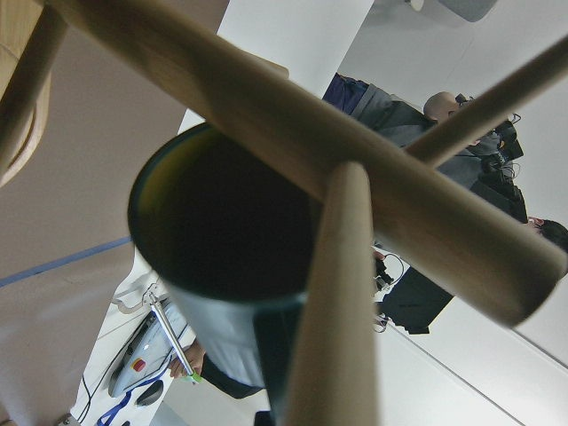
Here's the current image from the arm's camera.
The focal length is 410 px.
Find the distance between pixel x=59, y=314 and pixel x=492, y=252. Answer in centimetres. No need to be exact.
Somewhere around 50cm.
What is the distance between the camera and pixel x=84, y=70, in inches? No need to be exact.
12in from the camera.
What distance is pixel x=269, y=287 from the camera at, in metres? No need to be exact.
I'd estimate 0.16m.
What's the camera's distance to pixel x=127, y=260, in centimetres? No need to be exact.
53cm, roughly.
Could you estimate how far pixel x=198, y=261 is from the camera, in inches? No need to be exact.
Close to 6in.
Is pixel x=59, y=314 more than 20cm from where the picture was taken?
Yes
